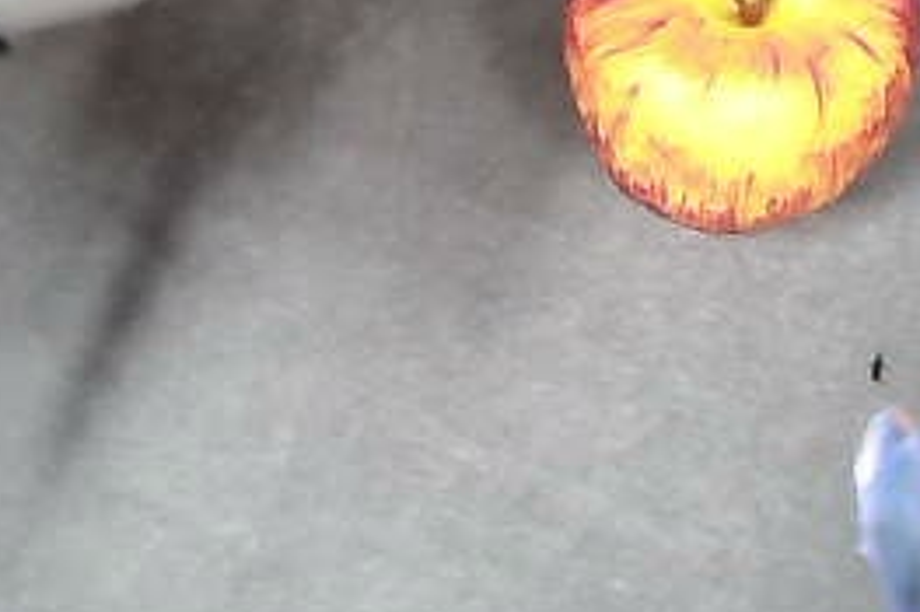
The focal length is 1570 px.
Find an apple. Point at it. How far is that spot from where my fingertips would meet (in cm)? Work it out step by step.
Where the fingertips would meet: at (334, 455), depth: about 13.4 cm
Apple: at (746, 1), depth: about 29.9 cm
Ahead = object depth - fingertip depth = 29.9 - 13.4 = 16.5 cm
Right of the fingertips: about 7.8 cm
Down from the fingertips: about -5.4 cm
Straight-line distance = sqrt(ahead^2 + right^2 + down^2) = sqrt(16.5^2 + 7.8^2 + (-5.4)^2) = 19.0 cm
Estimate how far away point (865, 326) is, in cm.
32.9
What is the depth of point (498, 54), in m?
0.378
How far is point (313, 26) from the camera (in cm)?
39.4
